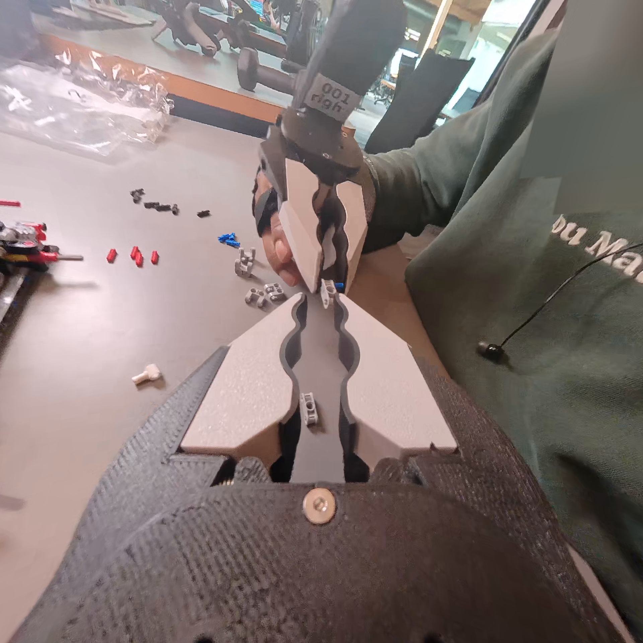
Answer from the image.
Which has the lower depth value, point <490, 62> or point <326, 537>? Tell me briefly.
Point <326, 537>, it seems.
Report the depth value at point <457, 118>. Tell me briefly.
About 0.353 meters from the camera.
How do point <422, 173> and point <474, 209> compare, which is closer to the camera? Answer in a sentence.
Point <474, 209> is nearer.
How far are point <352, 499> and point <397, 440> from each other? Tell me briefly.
Straight line: 0.020 meters.
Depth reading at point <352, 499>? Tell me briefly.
Roughly 0.051 meters from the viewpoint.
